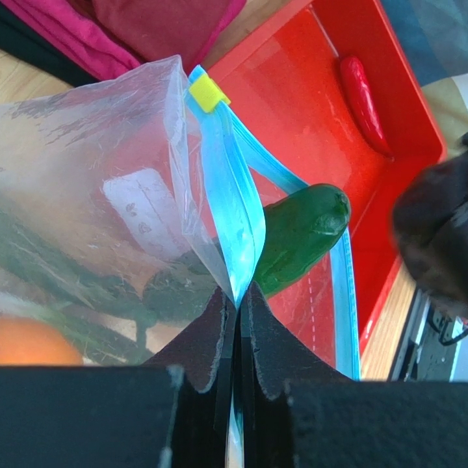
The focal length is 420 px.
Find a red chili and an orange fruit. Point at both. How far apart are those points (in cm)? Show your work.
Red chili: pixel (363, 98), depth ≈ 56.6 cm
Orange fruit: pixel (0, 346), depth ≈ 23.2 cm
Gap in the image plane ≈ 38.8 cm
Depth gap = 56.6 - 23.2 = 33.4 cm
Straight-line distance = √(gap in the image plane² + depth gap²) = √(38.8² + 33.4²) = 51.2 cm
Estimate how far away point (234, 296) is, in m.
0.121
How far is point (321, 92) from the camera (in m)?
0.546
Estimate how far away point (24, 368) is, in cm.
3.4
